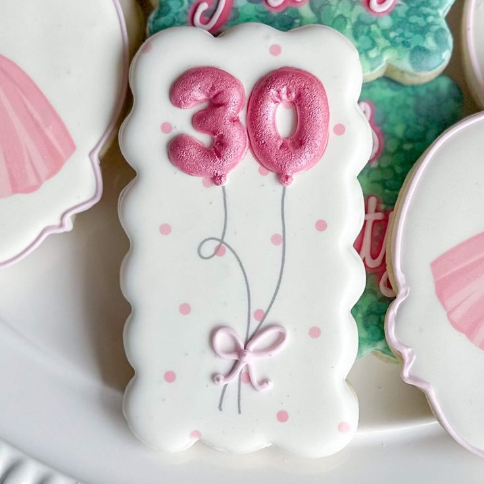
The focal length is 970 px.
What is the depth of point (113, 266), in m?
0.249
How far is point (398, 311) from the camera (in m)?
0.230
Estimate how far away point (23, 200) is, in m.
0.233
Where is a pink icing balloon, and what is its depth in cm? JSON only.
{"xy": [209, 123], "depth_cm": 22.4}
